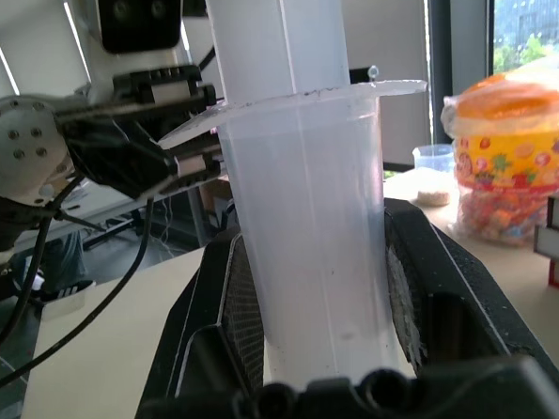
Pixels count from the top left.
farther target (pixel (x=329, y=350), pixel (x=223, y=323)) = pixel (x=329, y=350)
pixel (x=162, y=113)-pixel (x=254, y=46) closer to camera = pixel (x=254, y=46)
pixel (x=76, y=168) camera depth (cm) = 16.2
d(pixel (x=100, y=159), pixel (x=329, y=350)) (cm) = 11.3
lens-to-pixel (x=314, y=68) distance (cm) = 7.0
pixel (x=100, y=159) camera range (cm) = 14.4
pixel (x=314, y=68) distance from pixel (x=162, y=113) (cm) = 10.8
